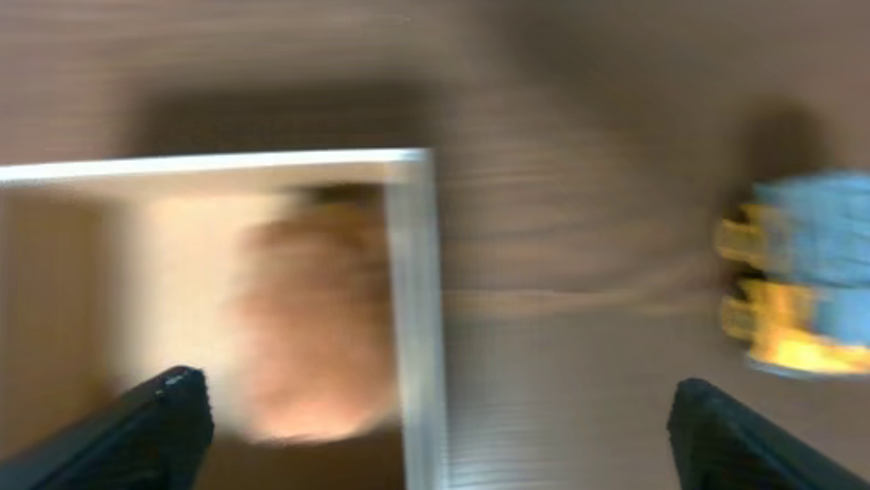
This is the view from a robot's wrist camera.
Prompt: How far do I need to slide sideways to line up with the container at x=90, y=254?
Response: left: 18.8 cm

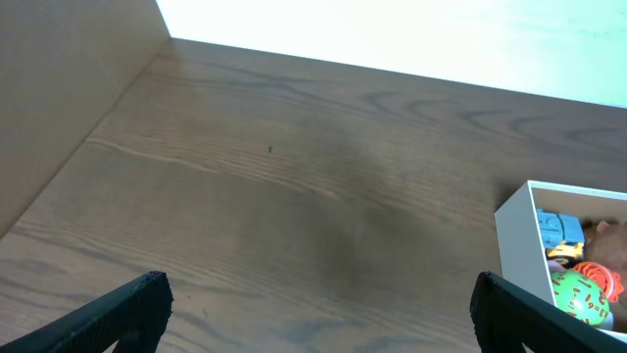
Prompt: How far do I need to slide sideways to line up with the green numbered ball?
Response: right: 29.7 cm

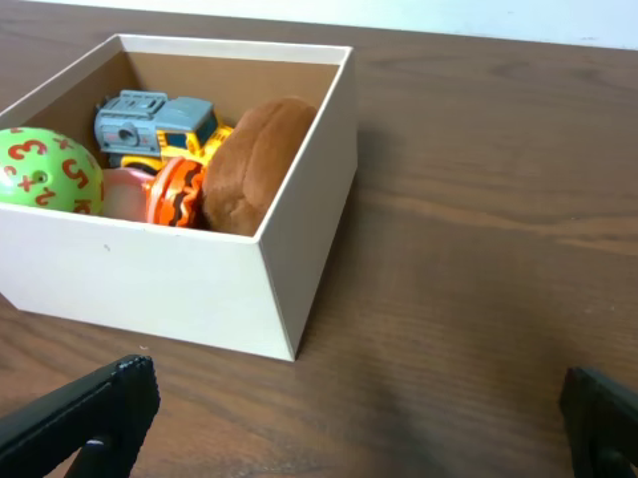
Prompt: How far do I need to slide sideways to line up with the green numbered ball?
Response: left: 16.6 cm

